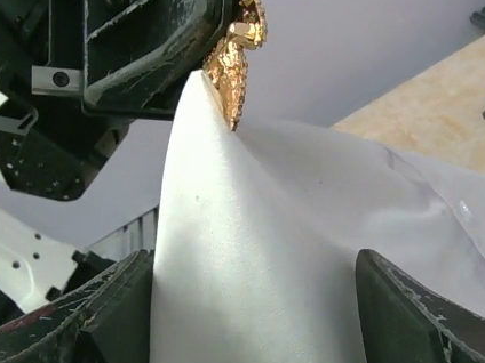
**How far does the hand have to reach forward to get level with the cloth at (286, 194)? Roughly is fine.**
1 centimetre.

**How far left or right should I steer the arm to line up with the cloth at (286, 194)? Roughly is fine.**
Right: 1 centimetre.

